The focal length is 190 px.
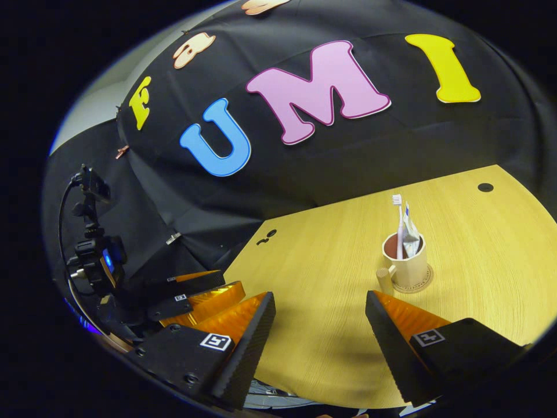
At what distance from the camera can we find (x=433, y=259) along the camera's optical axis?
27.5cm

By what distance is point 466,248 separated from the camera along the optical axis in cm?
22.6

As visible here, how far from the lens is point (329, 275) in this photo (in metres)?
0.43

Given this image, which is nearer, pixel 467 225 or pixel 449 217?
pixel 467 225

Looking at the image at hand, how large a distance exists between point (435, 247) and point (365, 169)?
0.37m

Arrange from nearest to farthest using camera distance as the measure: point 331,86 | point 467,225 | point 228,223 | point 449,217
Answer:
point 467,225 → point 449,217 → point 331,86 → point 228,223

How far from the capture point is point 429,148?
0.41 metres

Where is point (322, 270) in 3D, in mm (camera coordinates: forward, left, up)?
(461, -114, -187)

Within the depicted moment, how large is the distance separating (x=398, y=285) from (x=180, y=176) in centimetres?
100.6

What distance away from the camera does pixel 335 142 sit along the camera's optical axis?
20.68 inches

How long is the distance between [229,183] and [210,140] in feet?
0.77

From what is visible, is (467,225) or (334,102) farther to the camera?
(334,102)

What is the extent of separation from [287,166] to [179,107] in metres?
0.55

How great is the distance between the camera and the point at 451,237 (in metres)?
0.28

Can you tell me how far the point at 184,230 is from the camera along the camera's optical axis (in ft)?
3.38

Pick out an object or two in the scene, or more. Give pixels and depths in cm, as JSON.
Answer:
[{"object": "coaster", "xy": [424, 283], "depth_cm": 24.5}]

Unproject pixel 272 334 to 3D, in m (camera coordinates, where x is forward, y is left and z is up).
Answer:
(0.350, 0.031, -0.335)

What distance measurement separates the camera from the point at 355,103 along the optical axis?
0.41 meters
